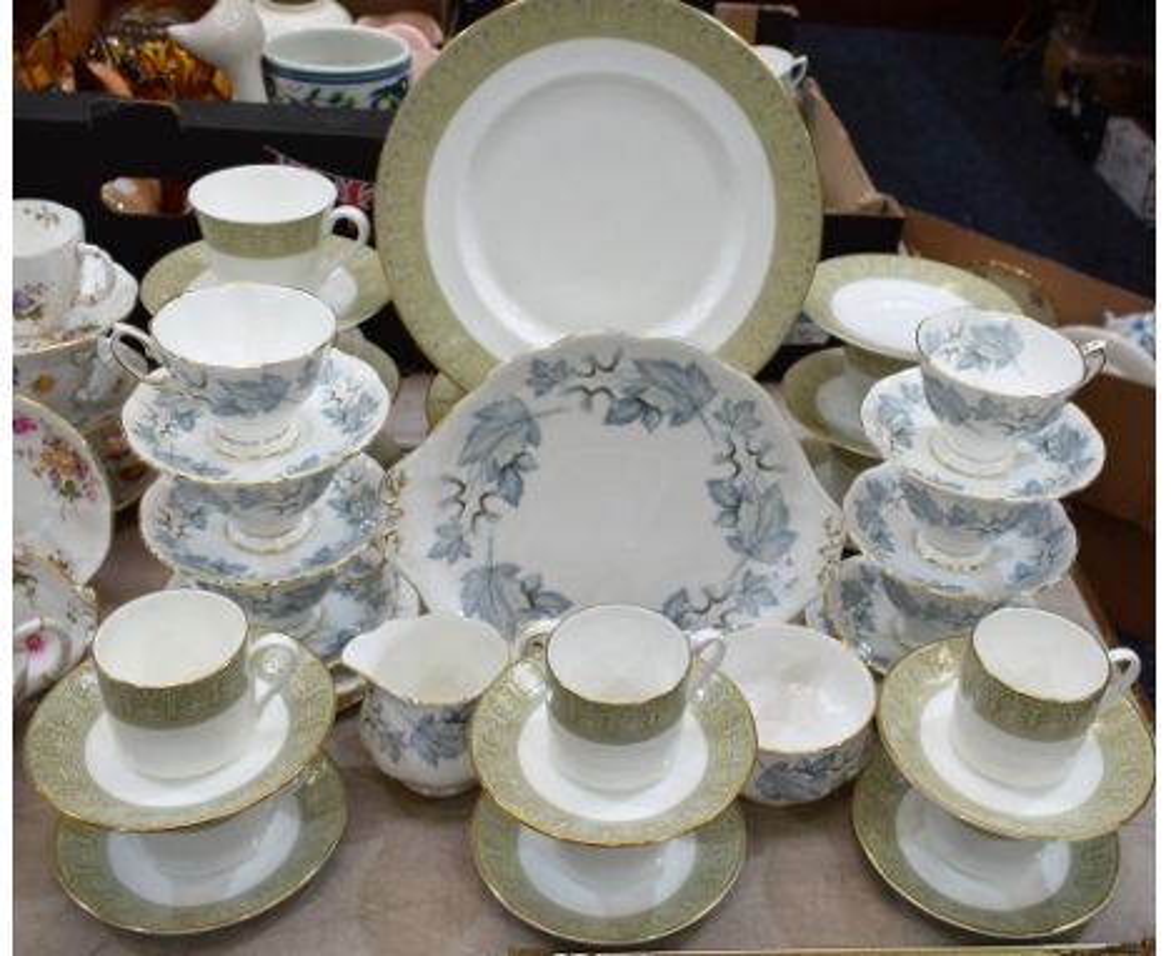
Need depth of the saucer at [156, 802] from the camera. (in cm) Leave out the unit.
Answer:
89.4
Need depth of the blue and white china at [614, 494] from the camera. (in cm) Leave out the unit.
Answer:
105.2
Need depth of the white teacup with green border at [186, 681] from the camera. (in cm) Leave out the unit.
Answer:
88.0
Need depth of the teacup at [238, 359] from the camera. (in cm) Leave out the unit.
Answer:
102.9
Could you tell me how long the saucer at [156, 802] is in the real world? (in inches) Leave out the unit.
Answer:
5.3
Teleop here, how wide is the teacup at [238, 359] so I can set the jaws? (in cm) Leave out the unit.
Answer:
10.6
